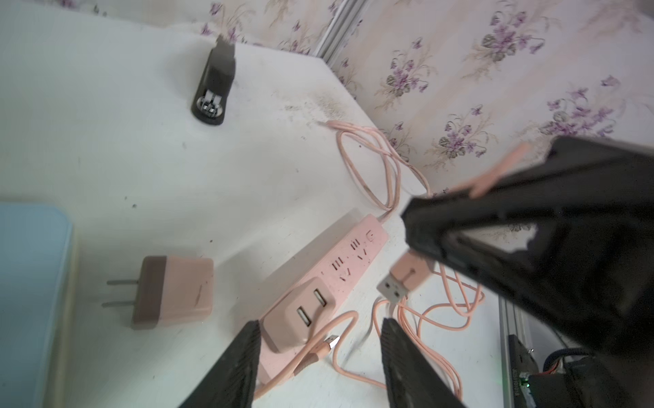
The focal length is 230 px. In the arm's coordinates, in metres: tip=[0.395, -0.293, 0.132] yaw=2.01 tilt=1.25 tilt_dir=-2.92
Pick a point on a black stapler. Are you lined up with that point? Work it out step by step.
Black stapler: at (209, 101)
Where the gripper would land, going straight down: (235, 369)
Offset right in the image ≈ -0.098 m
Offset up in the image ≈ 0.241 m
Image right, in the arm's axes = (cos(yaw), sin(yaw)) = (cos(2.01), sin(2.01)) = (-0.425, 0.905)
Image up, in the arm's axes = (-sin(yaw), cos(yaw)) = (-0.905, -0.425)
Move = offset right × image right + offset up × image up = -0.098 × (-0.425, 0.905) + 0.241 × (-0.905, -0.425) = (-0.176, -0.191) m
Target = tip + move = (0.395, -0.293) + (-0.176, -0.191) = (0.219, -0.484) m
Distance to move = √((-0.176)² + (-0.191)²) = 0.260 m
Lined up (within 0.02 m)? 0.260 ≥ 0.02, so no
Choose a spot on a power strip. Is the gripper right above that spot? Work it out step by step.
Power strip: at (341, 267)
Where the gripper would land, going straight down: (235, 369)
Offset right in the image ≈ 0.085 m
Offset up in the image ≈ 0.088 m
Image right, in the arm's axes = (cos(yaw), sin(yaw)) = (cos(2.01), sin(2.01)) = (-0.425, 0.905)
Image up, in the arm's axes = (-sin(yaw), cos(yaw)) = (-0.905, -0.425)
Move = offset right × image right + offset up × image up = 0.085 × (-0.425, 0.905) + 0.088 × (-0.905, -0.425) = (-0.116, 0.040) m
Target = tip + move = (0.395, -0.293) + (-0.116, 0.040) = (0.279, -0.253) m
Distance to move = √((-0.116)² + 0.040²) = 0.123 m
Lined up (within 0.02 m)? 0.123 ≥ 0.02, so no
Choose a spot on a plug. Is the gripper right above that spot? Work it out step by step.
Plug: at (175, 281)
Where the gripper would land, going straight down: (235, 369)
Offset right in the image ≈ -0.060 m
Offset up in the image ≈ 0.040 m
Image right, in the arm's axes = (cos(yaw), sin(yaw)) = (cos(2.01), sin(2.01)) = (-0.425, 0.905)
Image up, in the arm's axes = (-sin(yaw), cos(yaw)) = (-0.905, -0.425)
Move = offset right × image right + offset up × image up = -0.060 × (-0.425, 0.905) + 0.040 × (-0.905, -0.425) = (-0.011, -0.071) m
Target = tip + move = (0.395, -0.293) + (-0.011, -0.071) = (0.384, -0.364) m
Distance to move = √((-0.011)² + (-0.071)²) = 0.072 m
Lined up (within 0.02 m)? 0.072 ≥ 0.02, so no
